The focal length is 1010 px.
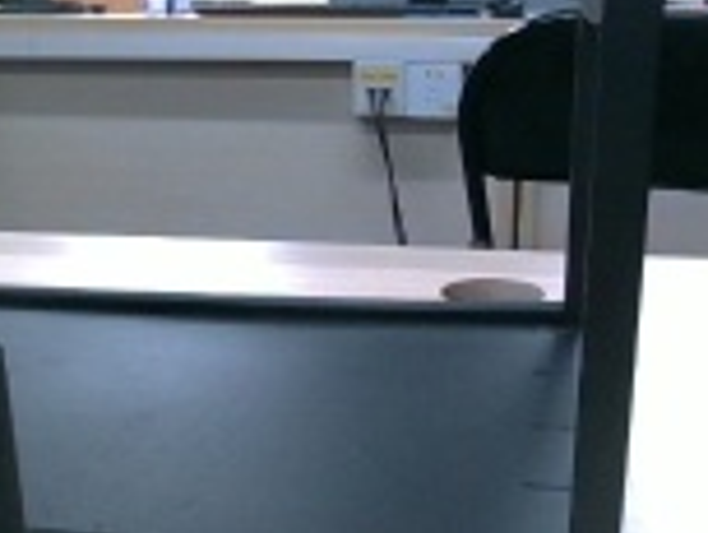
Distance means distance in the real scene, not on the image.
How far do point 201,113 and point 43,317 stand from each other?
4.330ft

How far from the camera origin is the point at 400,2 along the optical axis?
1977 mm

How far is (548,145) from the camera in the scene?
0.997 metres

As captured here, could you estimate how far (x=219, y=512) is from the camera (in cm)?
24.4

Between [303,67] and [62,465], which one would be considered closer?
[62,465]

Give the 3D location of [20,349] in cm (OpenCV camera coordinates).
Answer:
(-11.8, 3.0, 36.4)

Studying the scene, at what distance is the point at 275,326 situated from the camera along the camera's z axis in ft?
1.256

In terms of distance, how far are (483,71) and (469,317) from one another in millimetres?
623

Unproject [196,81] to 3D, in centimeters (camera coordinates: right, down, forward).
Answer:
(-25.4, -30.0, 166.9)

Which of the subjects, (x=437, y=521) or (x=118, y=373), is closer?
(x=437, y=521)

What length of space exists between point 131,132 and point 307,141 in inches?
11.75

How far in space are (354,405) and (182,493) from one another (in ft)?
0.235

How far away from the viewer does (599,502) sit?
7.15 inches

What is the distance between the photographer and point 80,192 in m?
1.751

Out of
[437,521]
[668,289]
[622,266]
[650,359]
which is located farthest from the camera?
[668,289]

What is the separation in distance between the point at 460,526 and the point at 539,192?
141.3cm

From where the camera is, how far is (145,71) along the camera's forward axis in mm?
1679

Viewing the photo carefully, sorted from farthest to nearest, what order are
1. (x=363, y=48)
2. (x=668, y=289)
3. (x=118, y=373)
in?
(x=363, y=48), (x=668, y=289), (x=118, y=373)

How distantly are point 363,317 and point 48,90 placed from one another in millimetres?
1443

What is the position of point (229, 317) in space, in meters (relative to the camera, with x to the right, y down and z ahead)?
(-0.048, 0.020, 0.397)

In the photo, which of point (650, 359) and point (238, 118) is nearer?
point (650, 359)

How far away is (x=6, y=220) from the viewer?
178.4cm

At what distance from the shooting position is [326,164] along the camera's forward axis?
1.669 meters
